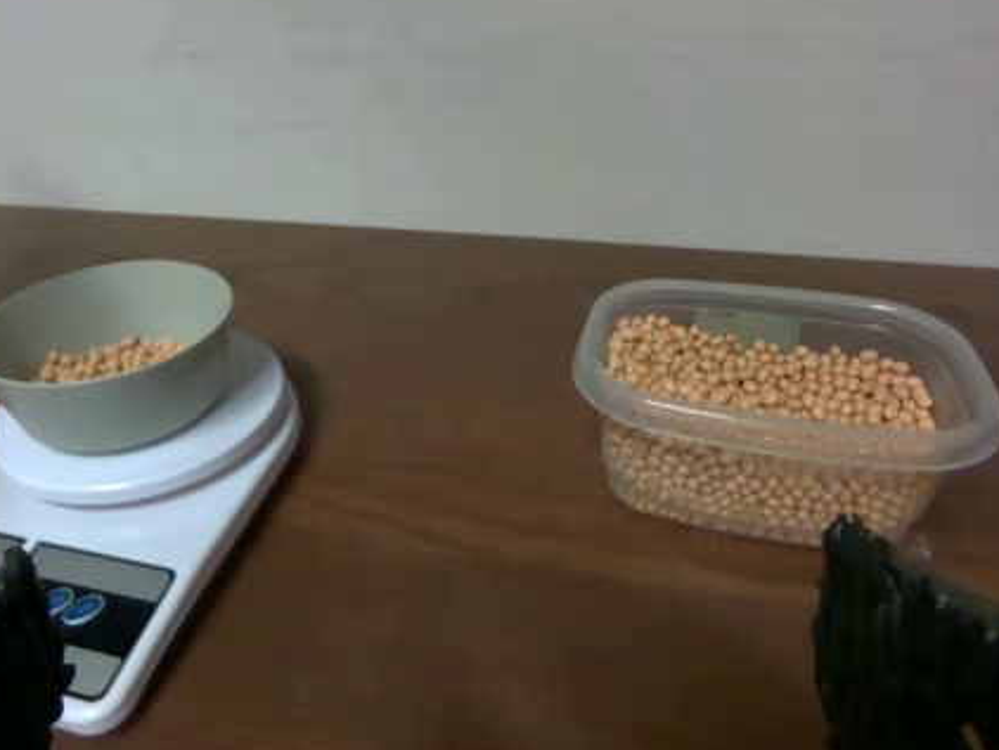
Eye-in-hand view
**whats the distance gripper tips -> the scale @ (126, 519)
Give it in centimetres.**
approximately 27cm

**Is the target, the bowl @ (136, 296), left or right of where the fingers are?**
left

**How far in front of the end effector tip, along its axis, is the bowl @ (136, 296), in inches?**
approximately 12in

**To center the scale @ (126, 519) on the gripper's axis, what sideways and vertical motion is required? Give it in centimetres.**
13cm to the left; 13cm down

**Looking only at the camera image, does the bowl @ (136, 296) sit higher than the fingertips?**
yes

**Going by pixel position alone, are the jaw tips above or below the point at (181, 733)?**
above

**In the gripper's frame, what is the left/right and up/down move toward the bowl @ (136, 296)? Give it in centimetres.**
15cm to the left; 7cm down

